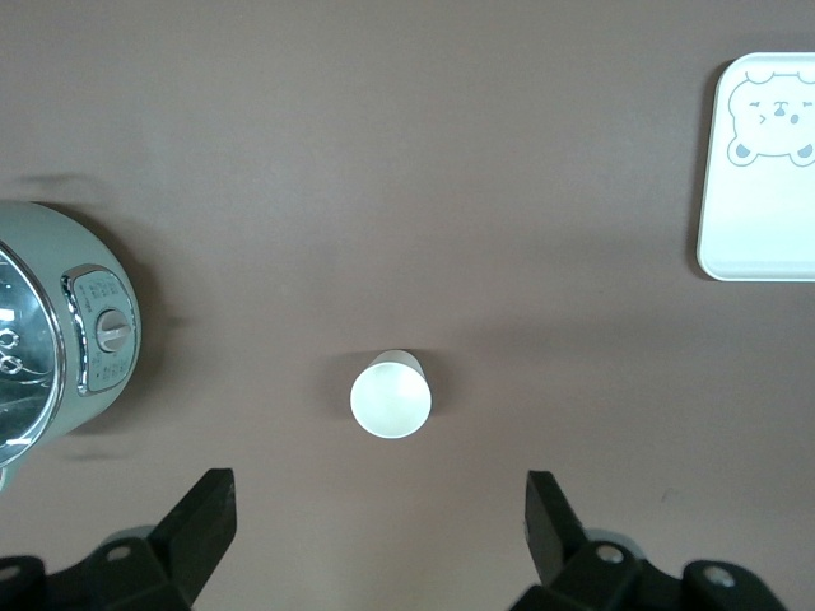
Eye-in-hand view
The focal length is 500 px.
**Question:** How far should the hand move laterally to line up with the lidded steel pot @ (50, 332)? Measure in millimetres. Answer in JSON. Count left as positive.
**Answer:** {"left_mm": 297}

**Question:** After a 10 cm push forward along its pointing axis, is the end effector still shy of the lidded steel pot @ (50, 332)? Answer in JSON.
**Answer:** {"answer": true}

